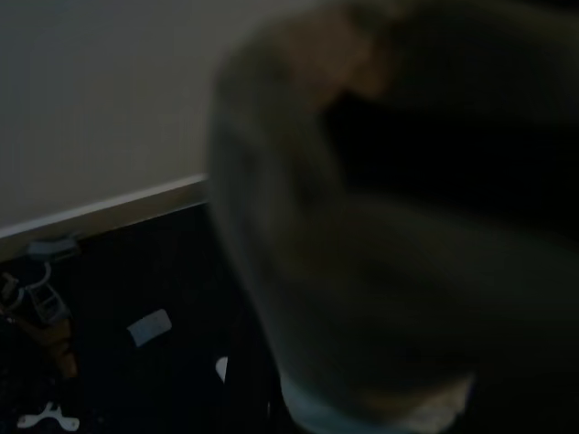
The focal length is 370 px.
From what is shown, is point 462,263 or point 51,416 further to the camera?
point 51,416

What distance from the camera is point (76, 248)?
692 millimetres

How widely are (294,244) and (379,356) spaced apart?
25 millimetres

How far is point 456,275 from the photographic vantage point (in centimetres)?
7.1

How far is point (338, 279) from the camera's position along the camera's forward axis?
69 millimetres

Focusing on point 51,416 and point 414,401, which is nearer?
point 414,401

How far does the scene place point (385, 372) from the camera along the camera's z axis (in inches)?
2.53

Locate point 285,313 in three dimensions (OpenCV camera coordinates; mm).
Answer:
(-1, 18, 70)

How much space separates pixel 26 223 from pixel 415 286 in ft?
2.386

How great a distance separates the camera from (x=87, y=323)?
649mm

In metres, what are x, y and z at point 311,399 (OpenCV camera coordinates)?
(0.004, 0.032, 0.066)

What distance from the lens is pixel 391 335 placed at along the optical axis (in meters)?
0.065

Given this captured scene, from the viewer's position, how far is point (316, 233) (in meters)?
0.073

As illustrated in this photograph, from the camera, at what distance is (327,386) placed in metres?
0.065

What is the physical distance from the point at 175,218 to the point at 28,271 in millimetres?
266

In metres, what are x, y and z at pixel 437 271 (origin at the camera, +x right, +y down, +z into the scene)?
(0.028, 0.010, 0.071)

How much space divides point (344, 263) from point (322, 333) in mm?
13

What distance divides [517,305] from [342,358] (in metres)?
0.035

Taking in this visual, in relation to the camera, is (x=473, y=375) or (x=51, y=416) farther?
(x=51, y=416)

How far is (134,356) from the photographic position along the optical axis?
2.079 ft
